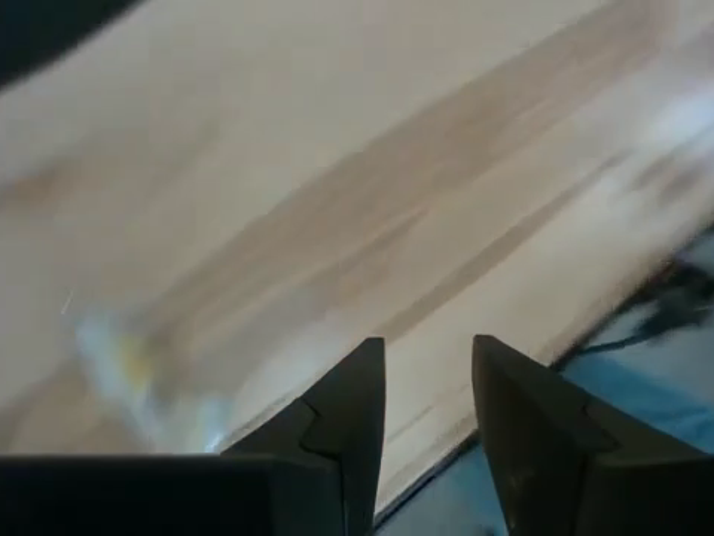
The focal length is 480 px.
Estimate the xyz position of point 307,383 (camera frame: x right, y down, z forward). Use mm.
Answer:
(-23, 55, 232)

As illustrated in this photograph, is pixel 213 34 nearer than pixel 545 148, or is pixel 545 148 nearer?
pixel 213 34

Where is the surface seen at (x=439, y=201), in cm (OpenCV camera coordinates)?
(4.0, -3.2, 22.9)

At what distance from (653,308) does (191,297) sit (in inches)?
14.05

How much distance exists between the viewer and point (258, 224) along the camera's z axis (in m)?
0.185

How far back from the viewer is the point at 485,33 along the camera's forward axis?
20.4cm

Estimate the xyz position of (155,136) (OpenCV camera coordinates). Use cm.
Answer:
(-6.3, -4.1, 15.5)

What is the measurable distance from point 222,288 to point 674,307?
0.349 metres

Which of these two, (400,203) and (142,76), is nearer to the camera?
(142,76)

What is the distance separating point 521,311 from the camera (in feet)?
1.003

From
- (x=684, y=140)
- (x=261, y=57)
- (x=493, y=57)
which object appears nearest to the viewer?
(x=261, y=57)

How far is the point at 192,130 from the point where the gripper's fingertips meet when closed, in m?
0.109

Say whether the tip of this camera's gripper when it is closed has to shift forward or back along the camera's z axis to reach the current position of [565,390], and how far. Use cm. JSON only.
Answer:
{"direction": "back", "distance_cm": 3.4}

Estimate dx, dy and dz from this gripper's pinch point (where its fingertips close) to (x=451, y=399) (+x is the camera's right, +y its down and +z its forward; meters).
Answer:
(0.043, 0.064, 0.195)

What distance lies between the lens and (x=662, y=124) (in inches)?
12.08

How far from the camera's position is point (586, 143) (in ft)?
0.892

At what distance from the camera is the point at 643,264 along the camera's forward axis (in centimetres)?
37.5

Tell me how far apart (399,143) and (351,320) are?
0.085m

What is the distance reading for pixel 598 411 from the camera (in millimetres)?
68

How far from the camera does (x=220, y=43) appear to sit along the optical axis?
15.4 centimetres

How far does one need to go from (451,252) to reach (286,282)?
3.60 inches

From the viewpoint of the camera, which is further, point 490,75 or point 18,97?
point 490,75

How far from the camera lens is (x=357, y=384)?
0.259 ft

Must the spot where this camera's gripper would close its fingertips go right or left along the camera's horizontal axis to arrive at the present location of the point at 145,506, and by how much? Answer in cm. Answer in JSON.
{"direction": "left", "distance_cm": 3.3}

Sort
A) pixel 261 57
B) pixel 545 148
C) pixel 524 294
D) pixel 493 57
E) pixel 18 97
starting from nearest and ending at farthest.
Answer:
pixel 18 97
pixel 261 57
pixel 493 57
pixel 545 148
pixel 524 294

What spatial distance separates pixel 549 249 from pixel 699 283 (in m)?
0.176

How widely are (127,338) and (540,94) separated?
8.47 inches
